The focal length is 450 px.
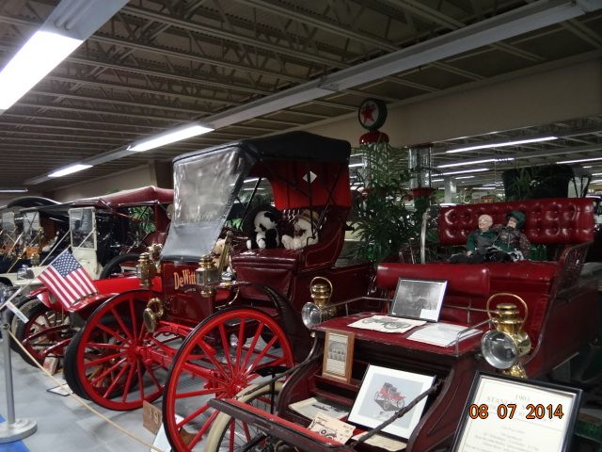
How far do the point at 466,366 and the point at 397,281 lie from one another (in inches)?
37.8

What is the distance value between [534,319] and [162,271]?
114 inches

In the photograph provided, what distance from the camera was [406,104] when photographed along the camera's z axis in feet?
27.7

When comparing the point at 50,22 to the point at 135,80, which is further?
the point at 135,80

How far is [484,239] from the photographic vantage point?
3812mm

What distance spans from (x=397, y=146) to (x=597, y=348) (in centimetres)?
543

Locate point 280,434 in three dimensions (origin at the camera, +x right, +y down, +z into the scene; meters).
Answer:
(-0.08, 0.82, 1.77)

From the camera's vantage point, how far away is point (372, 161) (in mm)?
5352

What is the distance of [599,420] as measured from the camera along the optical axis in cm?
212

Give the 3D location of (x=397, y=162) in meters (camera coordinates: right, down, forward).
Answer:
(1.15, -0.76, 5.35)

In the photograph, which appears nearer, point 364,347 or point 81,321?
point 364,347

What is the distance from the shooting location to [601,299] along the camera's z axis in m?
4.11

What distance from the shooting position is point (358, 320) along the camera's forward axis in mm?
2693

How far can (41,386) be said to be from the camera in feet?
15.3

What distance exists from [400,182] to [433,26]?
74.7 inches

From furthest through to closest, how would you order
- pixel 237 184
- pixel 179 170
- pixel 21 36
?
pixel 21 36, pixel 179 170, pixel 237 184

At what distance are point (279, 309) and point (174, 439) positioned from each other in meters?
1.12

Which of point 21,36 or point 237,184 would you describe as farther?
point 21,36

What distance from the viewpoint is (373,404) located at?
2205 millimetres

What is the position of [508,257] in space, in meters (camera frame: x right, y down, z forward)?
(1.64, 0.25, 3.55)

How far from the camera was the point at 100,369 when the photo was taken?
4180mm

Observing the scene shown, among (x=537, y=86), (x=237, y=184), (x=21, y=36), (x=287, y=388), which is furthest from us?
(x=537, y=86)

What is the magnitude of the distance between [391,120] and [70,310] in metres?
6.69
